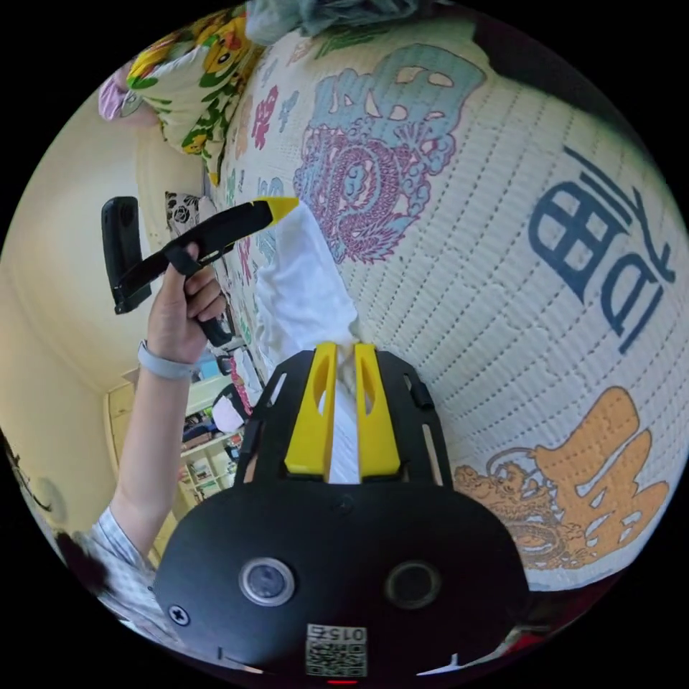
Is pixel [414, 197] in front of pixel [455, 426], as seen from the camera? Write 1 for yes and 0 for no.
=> 1
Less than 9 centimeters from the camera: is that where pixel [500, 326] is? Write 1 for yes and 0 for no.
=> 1
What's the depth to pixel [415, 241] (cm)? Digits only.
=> 8.3
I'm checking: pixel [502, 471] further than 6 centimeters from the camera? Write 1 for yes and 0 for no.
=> 1
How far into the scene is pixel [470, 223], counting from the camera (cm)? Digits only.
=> 6.0
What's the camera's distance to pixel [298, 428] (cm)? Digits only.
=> 7.1
